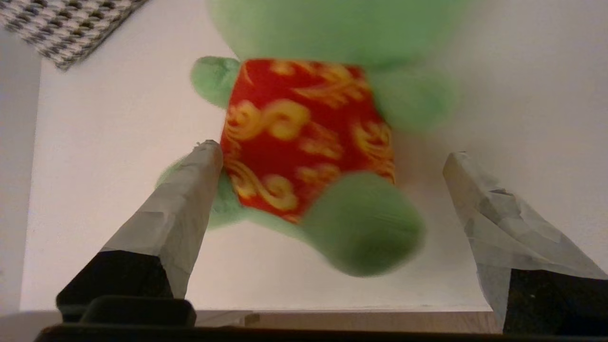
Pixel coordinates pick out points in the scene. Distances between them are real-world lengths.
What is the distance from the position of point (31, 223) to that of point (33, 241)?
0.092ft

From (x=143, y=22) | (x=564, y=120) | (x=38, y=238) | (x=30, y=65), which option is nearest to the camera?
(x=564, y=120)

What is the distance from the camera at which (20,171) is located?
0.45 m

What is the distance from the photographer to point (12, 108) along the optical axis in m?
0.46

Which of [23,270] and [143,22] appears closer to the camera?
[143,22]

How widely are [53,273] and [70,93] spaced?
23.9 cm

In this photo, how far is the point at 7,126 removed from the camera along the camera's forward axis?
1.474 ft

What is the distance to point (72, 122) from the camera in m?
0.40

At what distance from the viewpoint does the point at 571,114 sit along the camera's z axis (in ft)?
0.45

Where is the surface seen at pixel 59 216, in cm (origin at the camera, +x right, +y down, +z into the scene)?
(-30.8, 5.4, 37.7)

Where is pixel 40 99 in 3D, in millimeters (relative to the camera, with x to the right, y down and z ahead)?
(-422, -117, 480)

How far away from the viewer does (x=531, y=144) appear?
14.1 cm

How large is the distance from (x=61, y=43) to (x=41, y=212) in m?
0.23

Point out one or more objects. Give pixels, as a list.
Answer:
- green frog (328, 142)

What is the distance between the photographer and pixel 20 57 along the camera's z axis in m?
0.48

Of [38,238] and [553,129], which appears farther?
[38,238]

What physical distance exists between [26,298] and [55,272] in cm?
8.8

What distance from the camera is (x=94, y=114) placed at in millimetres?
366
